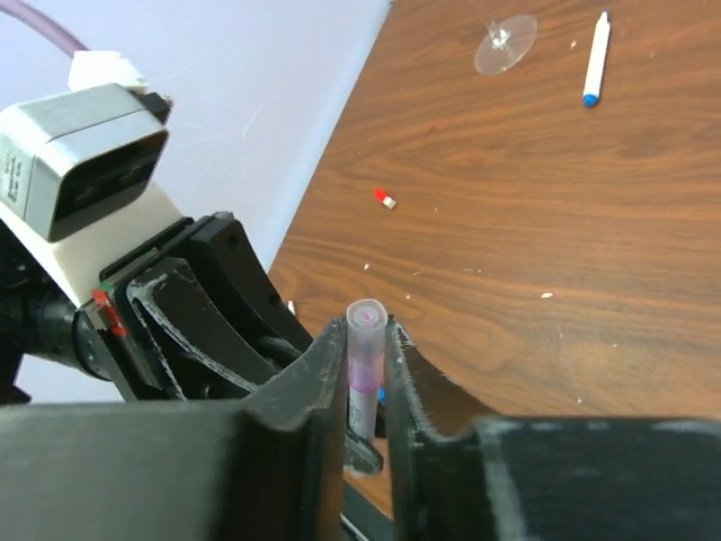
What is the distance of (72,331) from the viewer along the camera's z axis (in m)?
0.19

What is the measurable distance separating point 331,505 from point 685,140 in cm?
38.6

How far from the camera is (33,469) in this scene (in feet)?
0.10

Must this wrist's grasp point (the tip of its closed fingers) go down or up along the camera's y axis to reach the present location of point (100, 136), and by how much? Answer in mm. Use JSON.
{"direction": "up", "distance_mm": 59}

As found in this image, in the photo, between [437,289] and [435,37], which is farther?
[435,37]

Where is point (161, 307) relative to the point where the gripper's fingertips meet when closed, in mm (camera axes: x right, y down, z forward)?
(-71, -8, 5)

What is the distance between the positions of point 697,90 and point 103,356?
43.6cm

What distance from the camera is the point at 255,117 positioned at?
689 millimetres

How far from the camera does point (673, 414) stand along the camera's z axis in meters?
0.28

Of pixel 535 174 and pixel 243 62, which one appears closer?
pixel 535 174

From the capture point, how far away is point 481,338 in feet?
1.29

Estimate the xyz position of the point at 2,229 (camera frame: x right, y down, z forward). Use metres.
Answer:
(-0.151, -0.020, 0.181)

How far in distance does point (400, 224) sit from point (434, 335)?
15.5 centimetres

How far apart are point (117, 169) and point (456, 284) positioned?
34.1 centimetres

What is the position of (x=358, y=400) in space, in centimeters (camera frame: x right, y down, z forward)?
(-0.4, 4.6, 16.7)

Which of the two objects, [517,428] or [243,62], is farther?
[243,62]

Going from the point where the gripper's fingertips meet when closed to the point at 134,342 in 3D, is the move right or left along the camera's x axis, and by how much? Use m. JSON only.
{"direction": "left", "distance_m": 0.082}

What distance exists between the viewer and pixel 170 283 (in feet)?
0.52

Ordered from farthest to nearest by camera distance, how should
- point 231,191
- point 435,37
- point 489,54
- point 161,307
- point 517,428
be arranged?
point 231,191 → point 435,37 → point 489,54 → point 161,307 → point 517,428

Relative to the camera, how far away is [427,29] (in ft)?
2.15

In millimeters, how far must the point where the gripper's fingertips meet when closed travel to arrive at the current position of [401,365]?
49

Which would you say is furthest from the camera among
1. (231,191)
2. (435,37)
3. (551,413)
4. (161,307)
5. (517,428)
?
(231,191)

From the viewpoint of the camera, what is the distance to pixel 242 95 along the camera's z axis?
0.67m

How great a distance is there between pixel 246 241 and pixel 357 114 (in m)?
0.57

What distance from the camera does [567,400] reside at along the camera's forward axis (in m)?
0.32

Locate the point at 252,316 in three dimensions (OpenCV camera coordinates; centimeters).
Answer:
(-4.9, 1.6, 18.6)

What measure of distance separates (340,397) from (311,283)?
0.52m
